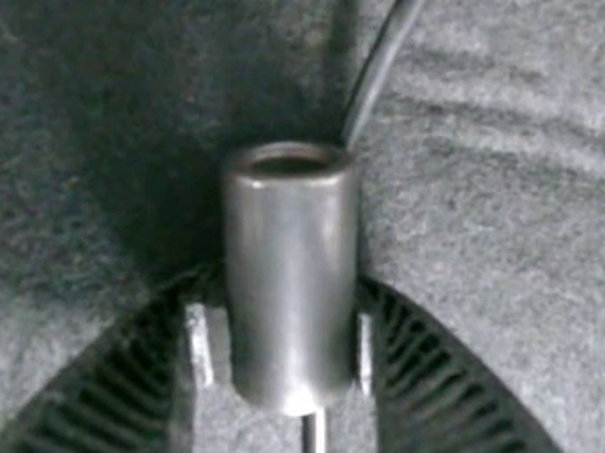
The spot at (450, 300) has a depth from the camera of 5.3 inches.
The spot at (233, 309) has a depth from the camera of 4.6 inches.
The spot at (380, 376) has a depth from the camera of 4.2 inches.
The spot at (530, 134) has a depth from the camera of 5.1 inches.
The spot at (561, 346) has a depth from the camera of 5.5 inches.
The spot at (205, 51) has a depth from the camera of 4.8 inches.
